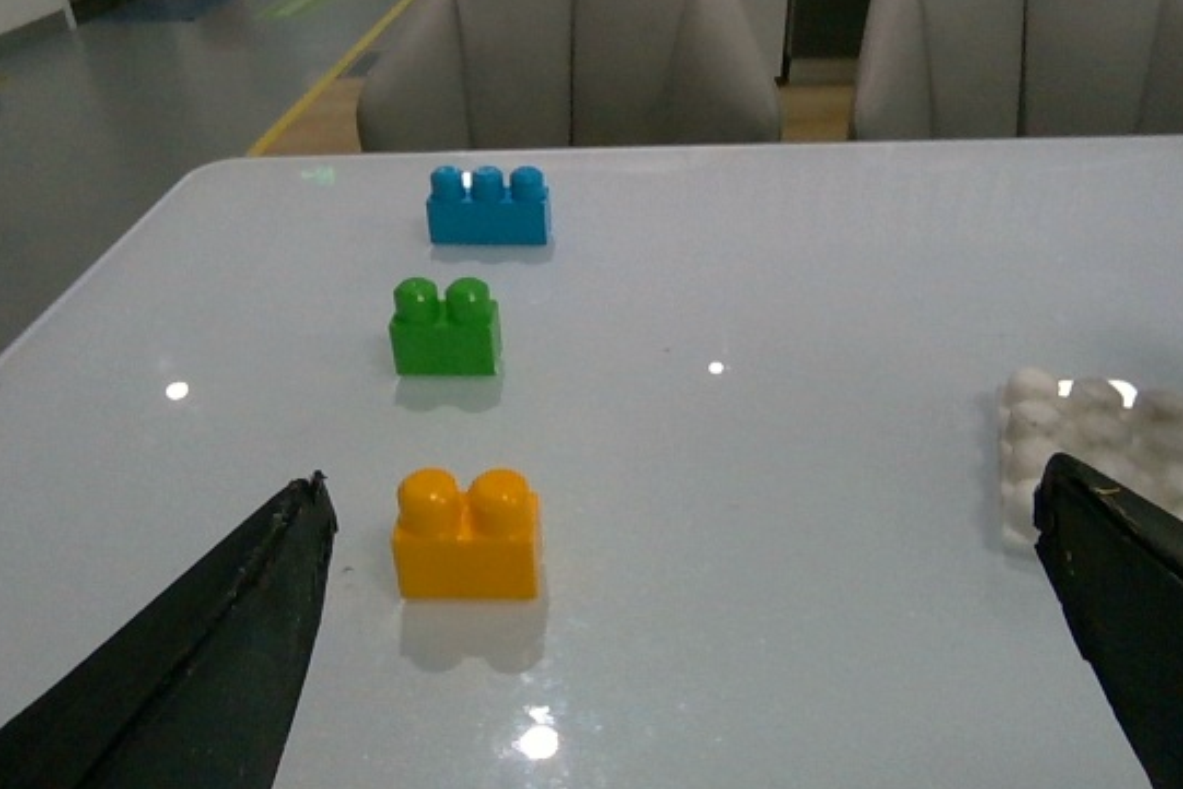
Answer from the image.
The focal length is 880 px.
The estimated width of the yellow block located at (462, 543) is 64 mm.
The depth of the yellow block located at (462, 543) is 381 mm.
